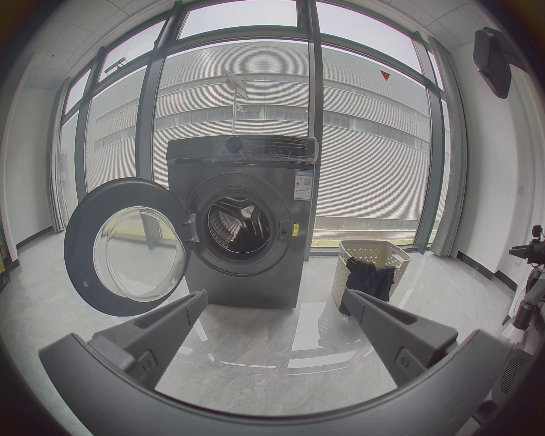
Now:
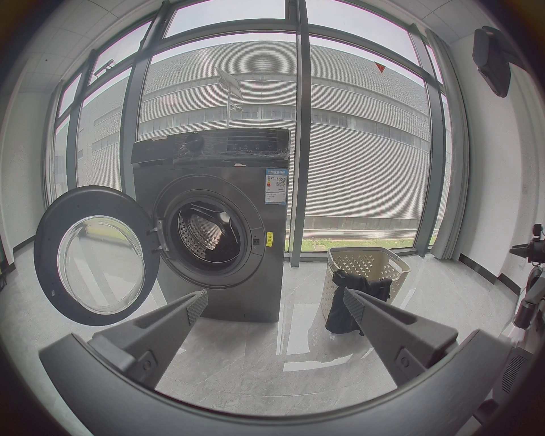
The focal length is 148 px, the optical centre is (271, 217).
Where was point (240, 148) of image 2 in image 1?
[275, 152]
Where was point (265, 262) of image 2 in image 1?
[289, 251]
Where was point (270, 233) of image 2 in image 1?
[296, 225]
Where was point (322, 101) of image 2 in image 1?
[332, 108]
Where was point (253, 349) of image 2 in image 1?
[275, 333]
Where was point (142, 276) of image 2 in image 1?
[180, 264]
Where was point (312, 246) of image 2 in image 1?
[320, 242]
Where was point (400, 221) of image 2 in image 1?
[401, 221]
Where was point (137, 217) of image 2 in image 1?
[175, 209]
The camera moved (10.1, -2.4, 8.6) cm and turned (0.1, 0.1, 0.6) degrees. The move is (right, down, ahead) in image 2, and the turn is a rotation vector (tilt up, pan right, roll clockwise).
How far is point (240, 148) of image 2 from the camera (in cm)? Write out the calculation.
In image 1: (275, 152)
Lens distortion: too large to triangulate
Depth by eye ≈ 40.9 cm
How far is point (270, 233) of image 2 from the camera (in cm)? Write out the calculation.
In image 1: (296, 225)
Lens distortion: small
Without the rotation = (296, 225) rotated by (-0.1, -0.1, -0.6) degrees = (296, 225)
Parallax in x = 296 − 270 = 26 px
Pixels from centre = 296 − 271 = 25 px
Depth = (focal length × move right − pixels from centre × move ahead) / parallax = (148 × 10.1 − 25 × 8.6) / 26 = (1494.8 − 215) / 26 = 1279.8 / 26 = 49.2 cm
